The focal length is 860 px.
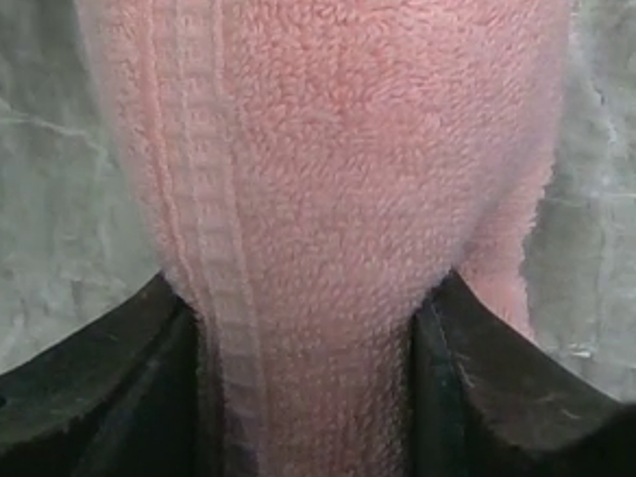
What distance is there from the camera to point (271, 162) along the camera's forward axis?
0.100 m

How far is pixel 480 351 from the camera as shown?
0.304ft

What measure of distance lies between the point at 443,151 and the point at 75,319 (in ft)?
0.417

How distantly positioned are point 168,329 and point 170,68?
0.031 m

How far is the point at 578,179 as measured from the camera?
18.0 centimetres

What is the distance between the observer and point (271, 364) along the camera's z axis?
0.107 meters

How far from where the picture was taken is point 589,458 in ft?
0.140

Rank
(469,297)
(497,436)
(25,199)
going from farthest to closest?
(25,199)
(469,297)
(497,436)

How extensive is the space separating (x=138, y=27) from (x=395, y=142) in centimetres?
3.3

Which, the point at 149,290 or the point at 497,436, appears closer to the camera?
the point at 497,436

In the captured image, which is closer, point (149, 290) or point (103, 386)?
point (103, 386)

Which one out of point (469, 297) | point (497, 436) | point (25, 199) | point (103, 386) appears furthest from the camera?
point (25, 199)

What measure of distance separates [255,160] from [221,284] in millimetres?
16

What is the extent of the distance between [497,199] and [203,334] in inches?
1.70

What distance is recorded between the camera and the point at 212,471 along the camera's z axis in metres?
0.115

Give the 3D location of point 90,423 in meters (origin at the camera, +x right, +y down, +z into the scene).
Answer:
(-0.019, 0.015, 0.075)

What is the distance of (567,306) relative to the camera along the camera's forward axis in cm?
18.6

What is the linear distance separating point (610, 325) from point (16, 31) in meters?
0.148

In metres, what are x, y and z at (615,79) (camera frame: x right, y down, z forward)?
(0.062, -0.033, 0.175)

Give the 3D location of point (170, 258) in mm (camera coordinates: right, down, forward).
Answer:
(-18, 2, 108)

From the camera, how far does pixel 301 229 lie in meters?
0.102

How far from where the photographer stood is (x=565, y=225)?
183 mm
